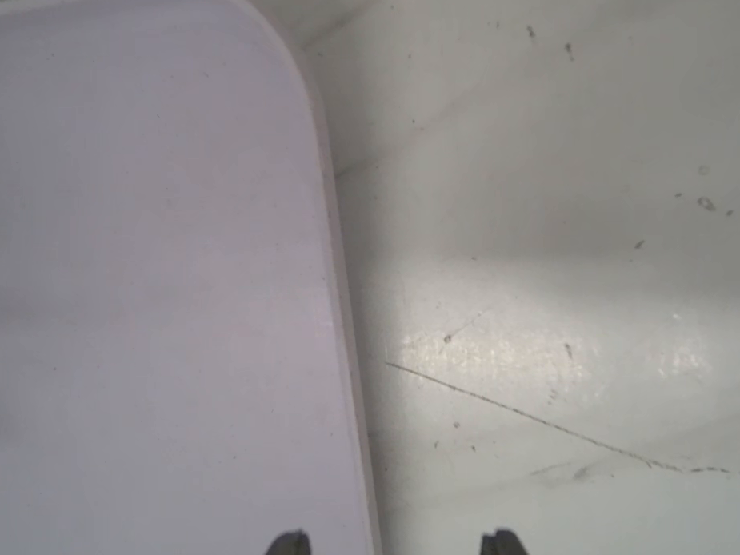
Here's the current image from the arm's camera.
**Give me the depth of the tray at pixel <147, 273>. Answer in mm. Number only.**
171

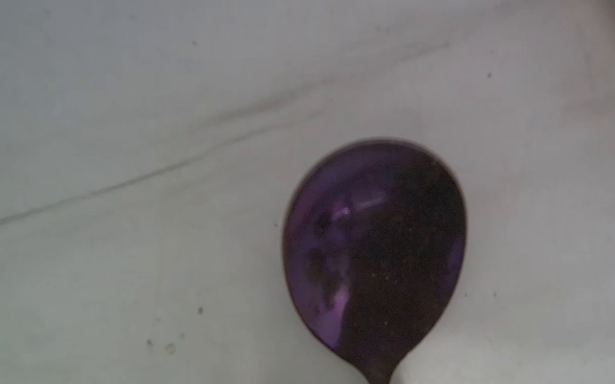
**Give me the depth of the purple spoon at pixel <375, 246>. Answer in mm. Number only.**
80

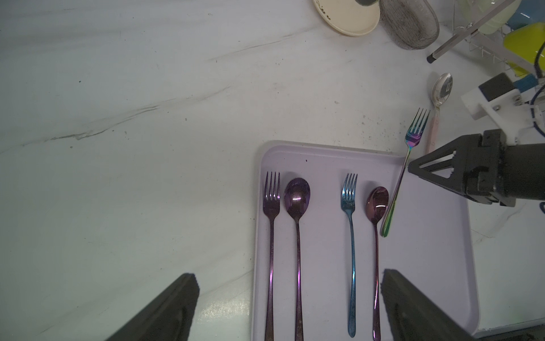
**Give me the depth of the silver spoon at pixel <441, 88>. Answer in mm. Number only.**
396

